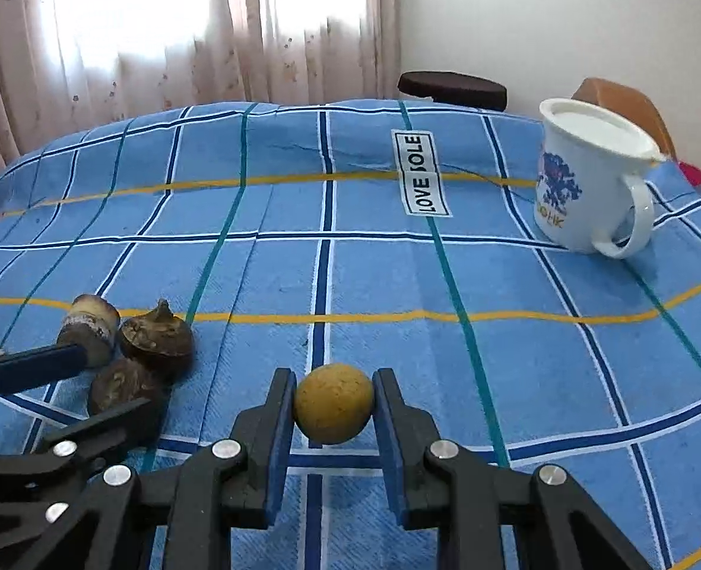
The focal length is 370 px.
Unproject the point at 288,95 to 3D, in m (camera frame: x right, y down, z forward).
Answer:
(-0.278, -0.874, 1.503)

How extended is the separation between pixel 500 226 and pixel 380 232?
0.316 ft

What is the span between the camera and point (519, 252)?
0.240m

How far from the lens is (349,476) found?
12.6 cm

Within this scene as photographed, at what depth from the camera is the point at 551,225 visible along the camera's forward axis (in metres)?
0.248

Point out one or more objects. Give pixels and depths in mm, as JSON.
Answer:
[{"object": "small yellow-brown round fruit", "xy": [334, 401], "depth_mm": 105}]

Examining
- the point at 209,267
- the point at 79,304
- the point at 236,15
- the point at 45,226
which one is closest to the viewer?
the point at 79,304

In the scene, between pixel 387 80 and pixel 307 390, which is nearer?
pixel 307 390

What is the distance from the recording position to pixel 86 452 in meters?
0.087

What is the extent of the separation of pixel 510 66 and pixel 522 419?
236.2cm

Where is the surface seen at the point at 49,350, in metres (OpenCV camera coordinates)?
(-0.136, 0.030, 0.121)

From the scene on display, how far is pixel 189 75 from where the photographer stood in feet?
3.525

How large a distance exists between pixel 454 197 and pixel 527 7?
7.249ft

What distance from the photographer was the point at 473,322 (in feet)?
0.615

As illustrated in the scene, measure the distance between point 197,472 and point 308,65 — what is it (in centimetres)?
186.6

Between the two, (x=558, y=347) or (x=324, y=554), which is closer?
(x=324, y=554)

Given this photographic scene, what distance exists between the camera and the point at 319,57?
157.5 cm

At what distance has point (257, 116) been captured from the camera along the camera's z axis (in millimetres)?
316
